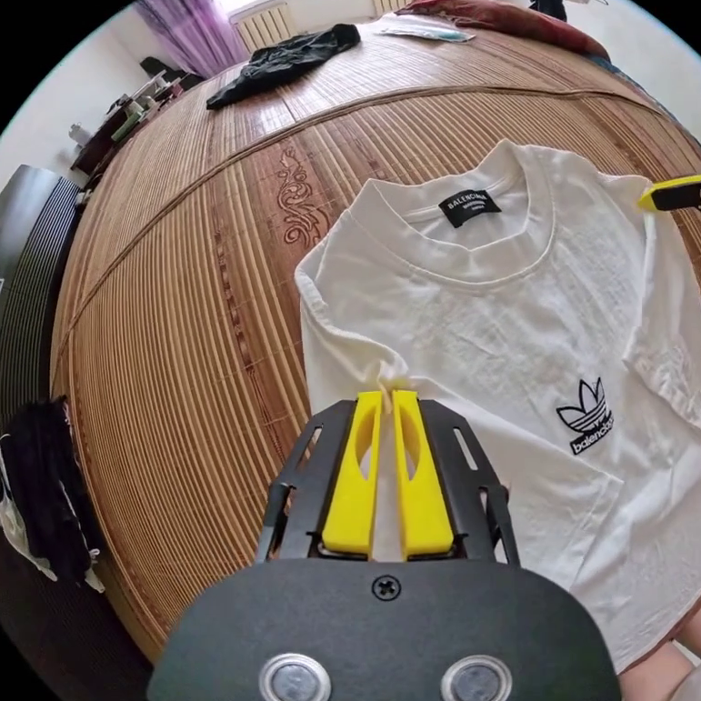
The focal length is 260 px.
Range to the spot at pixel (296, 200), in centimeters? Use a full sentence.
From the viewpoint of this photo, the spot at pixel (296, 200) is 25.1 cm away.

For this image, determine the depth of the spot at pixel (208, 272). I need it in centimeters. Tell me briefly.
The spot at pixel (208, 272) sits 26.6 cm from the camera.

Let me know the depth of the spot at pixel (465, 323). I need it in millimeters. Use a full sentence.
From the viewpoint of this photo, the spot at pixel (465, 323) is 192 mm away.

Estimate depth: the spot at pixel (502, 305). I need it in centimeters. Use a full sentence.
The estimated depth of the spot at pixel (502, 305) from the camera is 18.8 cm.

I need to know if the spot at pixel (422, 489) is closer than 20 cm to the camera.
Yes

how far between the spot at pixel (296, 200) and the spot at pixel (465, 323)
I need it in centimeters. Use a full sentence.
The straight-line distance between the spot at pixel (296, 200) and the spot at pixel (465, 323) is 21.2 cm.

